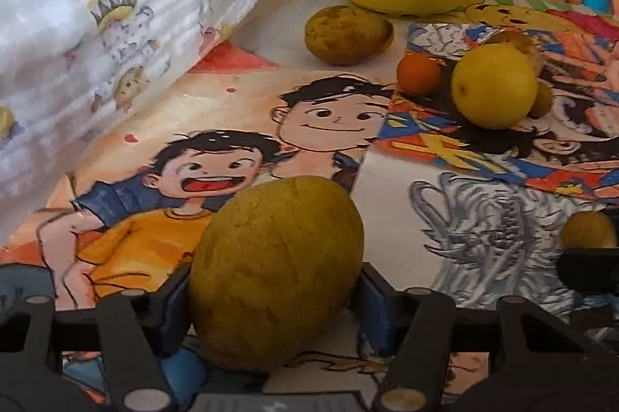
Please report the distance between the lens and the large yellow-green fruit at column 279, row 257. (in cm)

Roughly 12 cm

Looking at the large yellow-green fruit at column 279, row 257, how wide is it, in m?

Roughly 0.05 m

